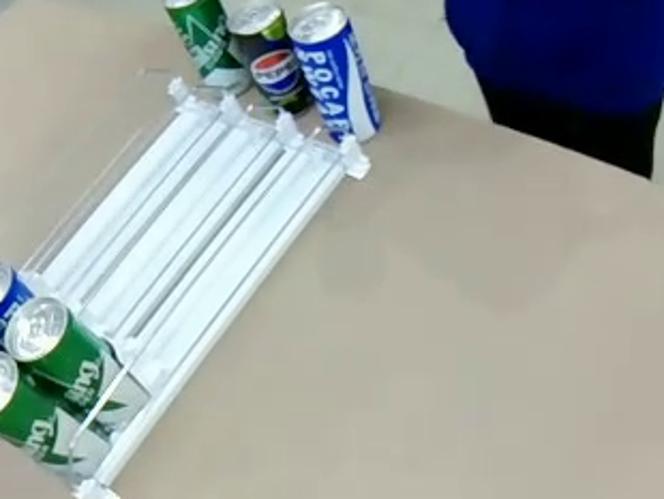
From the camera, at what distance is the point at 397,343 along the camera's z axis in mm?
595

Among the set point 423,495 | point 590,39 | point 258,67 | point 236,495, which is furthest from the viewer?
point 590,39

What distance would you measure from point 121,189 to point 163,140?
69 millimetres

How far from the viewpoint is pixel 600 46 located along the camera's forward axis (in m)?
0.799

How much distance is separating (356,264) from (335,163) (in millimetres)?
111

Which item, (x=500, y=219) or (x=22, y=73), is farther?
(x=22, y=73)

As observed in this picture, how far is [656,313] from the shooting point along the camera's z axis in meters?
0.551

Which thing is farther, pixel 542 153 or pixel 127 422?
pixel 542 153

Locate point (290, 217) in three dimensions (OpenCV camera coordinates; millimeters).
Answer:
(-36, -28, 683)

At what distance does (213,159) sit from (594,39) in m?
0.424

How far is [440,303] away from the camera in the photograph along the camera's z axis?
60.5 cm

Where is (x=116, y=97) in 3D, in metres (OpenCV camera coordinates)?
(-0.246, -0.178, 0.865)

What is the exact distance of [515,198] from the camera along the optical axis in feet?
2.106

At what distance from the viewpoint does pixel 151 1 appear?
8.390 ft

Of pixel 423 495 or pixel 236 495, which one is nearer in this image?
pixel 423 495

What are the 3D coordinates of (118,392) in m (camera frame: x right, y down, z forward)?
(-0.163, 0.108, 0.573)

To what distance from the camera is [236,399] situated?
1.984 feet

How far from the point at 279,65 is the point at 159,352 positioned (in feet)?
0.928

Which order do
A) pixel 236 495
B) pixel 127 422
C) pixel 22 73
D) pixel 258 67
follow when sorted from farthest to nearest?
pixel 22 73
pixel 258 67
pixel 127 422
pixel 236 495

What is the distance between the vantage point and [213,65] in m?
0.773

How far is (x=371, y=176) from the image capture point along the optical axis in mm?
696

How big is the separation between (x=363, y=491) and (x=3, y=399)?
0.856 ft

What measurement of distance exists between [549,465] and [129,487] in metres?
0.325
